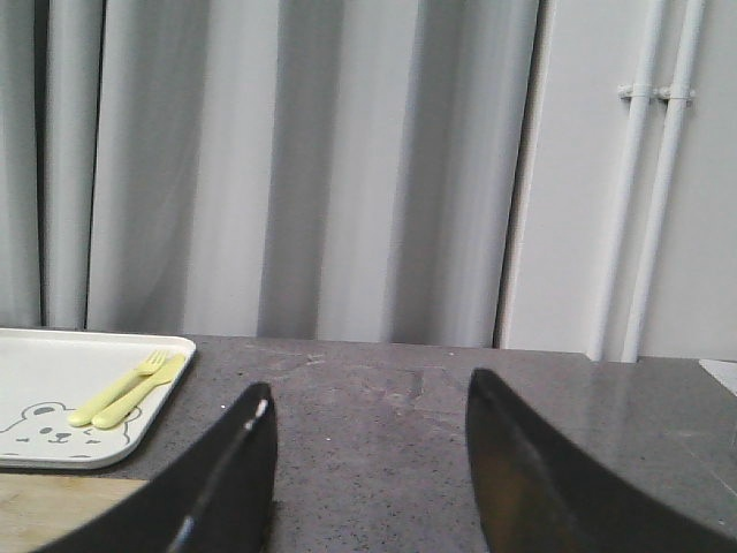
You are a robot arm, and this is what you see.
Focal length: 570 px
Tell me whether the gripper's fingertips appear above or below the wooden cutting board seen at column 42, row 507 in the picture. above
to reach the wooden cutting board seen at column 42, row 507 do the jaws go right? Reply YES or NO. NO
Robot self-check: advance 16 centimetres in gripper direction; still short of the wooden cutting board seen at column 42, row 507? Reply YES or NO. YES
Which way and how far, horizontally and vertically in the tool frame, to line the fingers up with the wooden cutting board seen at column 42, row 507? left: 22.1 centimetres, down: 21.7 centimetres
